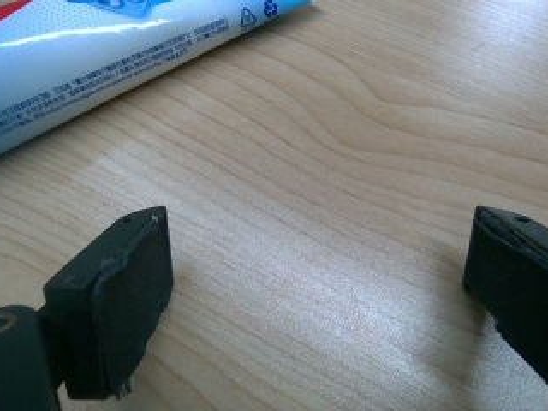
Quick check: how far is point (468,302) from the toothpaste tube located at (52,69)? -> Around 138 mm
Quick check: how far is point (235,343) from point (466,372)? -> Around 58 mm
Quick check: how far is point (187,276) from point (273,363)? -> Around 33 mm
Quick check: how far is point (216,221) from point (242,214)? -> Around 8 mm
What's the z-distance of the toothpaste tube located at (52,69) from the camera? -> Around 114 mm
